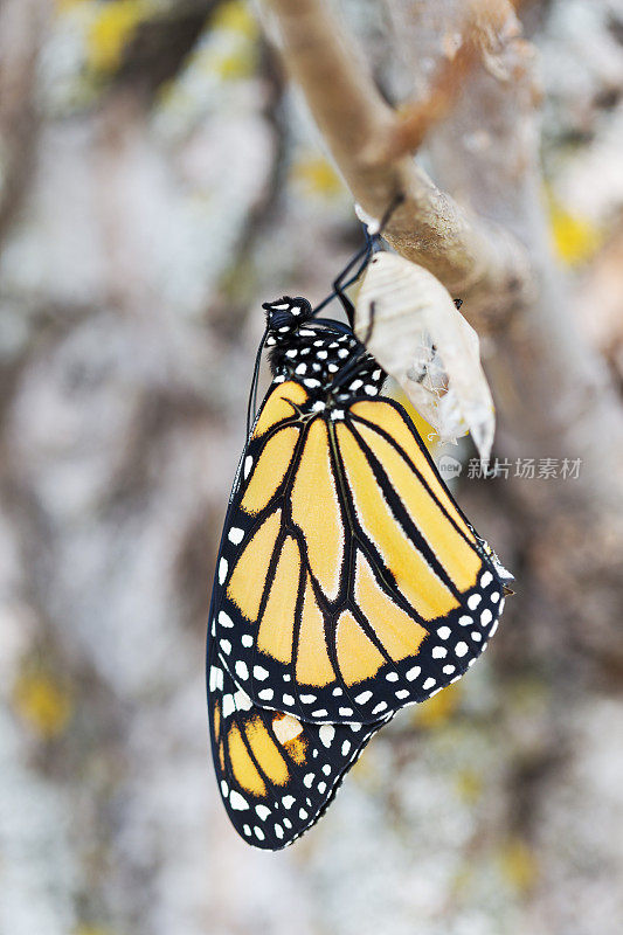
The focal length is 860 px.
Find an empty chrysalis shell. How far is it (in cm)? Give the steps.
Pixel: (426, 348)
Edge pixels: (372, 260), (489, 456)
Size in pixels = sqrt((489 - 372)**2 + (456 - 260)**2) = 228 px
Physical size ~ 2.4 cm
Depth = focal length * physical size / size in pixels = 860 * 2.4 / 228 = 9.1 cm
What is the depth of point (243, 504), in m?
0.135
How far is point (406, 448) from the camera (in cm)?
12.1
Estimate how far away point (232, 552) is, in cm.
13.8
